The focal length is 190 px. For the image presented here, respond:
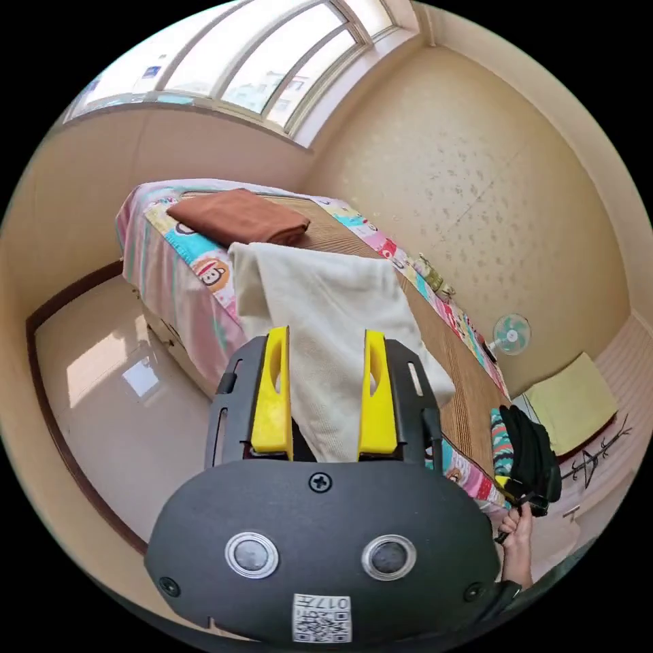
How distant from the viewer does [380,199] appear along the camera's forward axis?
1.39m

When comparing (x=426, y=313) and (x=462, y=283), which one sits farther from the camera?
(x=462, y=283)

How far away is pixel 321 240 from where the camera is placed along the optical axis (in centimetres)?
64.7

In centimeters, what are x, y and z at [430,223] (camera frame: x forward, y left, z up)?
(131.5, -85.2, 91.3)

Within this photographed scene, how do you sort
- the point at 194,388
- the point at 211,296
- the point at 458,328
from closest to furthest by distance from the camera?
the point at 211,296 → the point at 194,388 → the point at 458,328

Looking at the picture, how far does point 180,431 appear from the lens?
56.2cm

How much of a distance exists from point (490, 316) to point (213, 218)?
2.06 m

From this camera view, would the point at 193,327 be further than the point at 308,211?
No

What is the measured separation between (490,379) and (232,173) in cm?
208.5

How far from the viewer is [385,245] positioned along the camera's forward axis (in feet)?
4.13

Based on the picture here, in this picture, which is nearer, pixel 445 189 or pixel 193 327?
pixel 193 327

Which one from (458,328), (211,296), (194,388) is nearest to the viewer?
(211,296)

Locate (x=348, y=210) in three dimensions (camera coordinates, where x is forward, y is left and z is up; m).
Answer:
(1.376, -0.166, 0.998)

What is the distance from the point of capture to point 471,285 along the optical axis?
1.38 meters

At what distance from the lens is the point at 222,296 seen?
11.07 inches

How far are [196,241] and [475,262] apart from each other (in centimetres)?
185.1

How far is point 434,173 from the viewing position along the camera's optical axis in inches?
42.56

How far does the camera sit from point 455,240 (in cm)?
128.5

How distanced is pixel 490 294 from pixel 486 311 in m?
0.17

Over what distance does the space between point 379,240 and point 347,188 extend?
0.68 m

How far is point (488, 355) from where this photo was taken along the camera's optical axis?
1323 mm

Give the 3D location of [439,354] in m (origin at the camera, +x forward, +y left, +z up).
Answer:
(0.635, -0.408, -0.080)

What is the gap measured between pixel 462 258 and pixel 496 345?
0.83 metres
